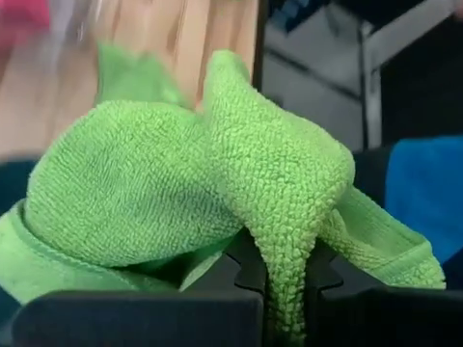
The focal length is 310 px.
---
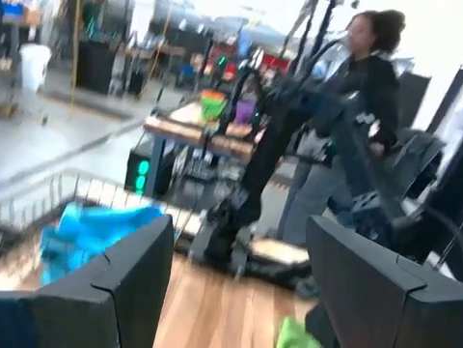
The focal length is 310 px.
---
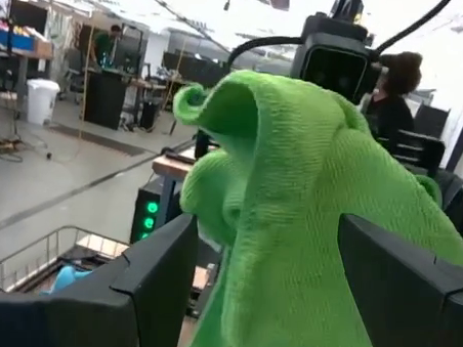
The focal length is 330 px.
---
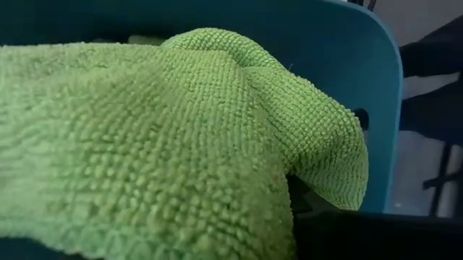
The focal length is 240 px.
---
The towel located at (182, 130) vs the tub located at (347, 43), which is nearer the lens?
The towel.
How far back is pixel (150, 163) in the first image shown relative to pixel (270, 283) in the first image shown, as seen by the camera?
2.0 in.
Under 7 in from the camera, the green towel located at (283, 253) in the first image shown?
Yes.
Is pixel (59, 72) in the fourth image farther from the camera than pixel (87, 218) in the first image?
No.
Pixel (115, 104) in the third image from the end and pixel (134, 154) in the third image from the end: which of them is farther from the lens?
Pixel (115, 104) in the third image from the end.
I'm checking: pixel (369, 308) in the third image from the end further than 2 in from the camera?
Yes.
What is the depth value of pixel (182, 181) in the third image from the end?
105.4 in.
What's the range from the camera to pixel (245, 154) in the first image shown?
3.9 in.
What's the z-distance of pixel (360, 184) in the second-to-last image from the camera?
5.9 in.
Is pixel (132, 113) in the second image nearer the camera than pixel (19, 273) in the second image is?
No.
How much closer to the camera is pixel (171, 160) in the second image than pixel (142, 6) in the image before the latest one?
117.2 in.
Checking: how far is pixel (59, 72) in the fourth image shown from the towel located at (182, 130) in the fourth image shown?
1.6 in.
